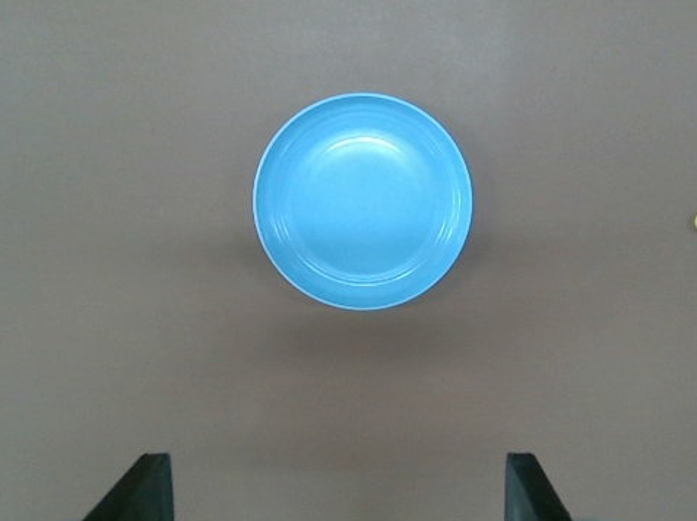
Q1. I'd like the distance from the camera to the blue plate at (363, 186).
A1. 52.6 cm

